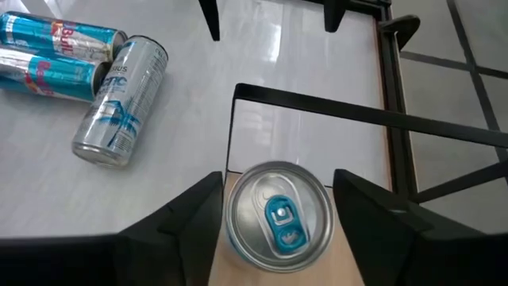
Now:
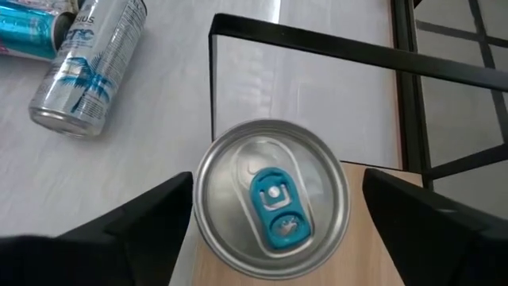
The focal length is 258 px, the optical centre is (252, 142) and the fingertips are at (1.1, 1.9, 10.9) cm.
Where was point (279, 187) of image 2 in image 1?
[285, 209]
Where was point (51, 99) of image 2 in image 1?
[91, 135]
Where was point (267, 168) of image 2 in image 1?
[276, 195]
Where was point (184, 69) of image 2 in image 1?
[199, 107]
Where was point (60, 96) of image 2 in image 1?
[98, 133]
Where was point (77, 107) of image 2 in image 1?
[112, 142]
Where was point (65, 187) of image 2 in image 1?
[95, 210]
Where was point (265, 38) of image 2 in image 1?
[274, 101]
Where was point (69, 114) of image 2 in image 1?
[105, 148]
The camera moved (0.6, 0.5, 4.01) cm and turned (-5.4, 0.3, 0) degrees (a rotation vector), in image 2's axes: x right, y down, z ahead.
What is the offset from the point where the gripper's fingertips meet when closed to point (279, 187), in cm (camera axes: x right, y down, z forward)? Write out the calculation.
Match in image 1: (285, 209)
Lens distortion: small
Without the rotation = (285, 209) rotated by (5.4, -0.3, 0) degrees = (283, 184)
Disparity in x = 283 - 279 = 4 px, too small to triangulate
Depth by eye ≈ 9.0 cm
Right of the camera = (x - centre x) × depth / focal length = (279 - 252) × 9.0 / 258 = 0.9 cm
Down from the camera = (y - centre y) × depth / focal length = (187 - 142) × 9.0 / 258 = 1.6 cm
Offset = (right, down, depth) - fingertips = (0.9, 1.6, 9.0) - (1.1, 1.9, 10.9) = (-0.2, -0.3, -1.9) cm
Between the fingers? yes
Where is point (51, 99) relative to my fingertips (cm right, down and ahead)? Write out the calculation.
Match in image 1: (91, 135)
Lens distortion: small
Without the rotation = (91, 135) rotated by (5.4, -0.3, 0) degrees = (88, 110)
Disparity in x = 88 - 51 = 37 px
Pixels from centre = 88 - 252 = -164 px
Depth = (focal length × move right - pixels from centre × move ahead) / disparity = (258 × 0.6 - (-164) × 4.01) / 37 = (154.8 - (-657.64)) / 37 = 812.44 / 37 = 22.0 cm
Right of the camera ≈ -17.3 cm
Down from the camera ≈ -3.7 cm
Offset = (right, down, depth) - fingertips = (-17.3, -3.7, 22.0) - (1.1, 1.9, 10.9) = (-18.4, -5.6, 11.1) cm
Between the fingers? no
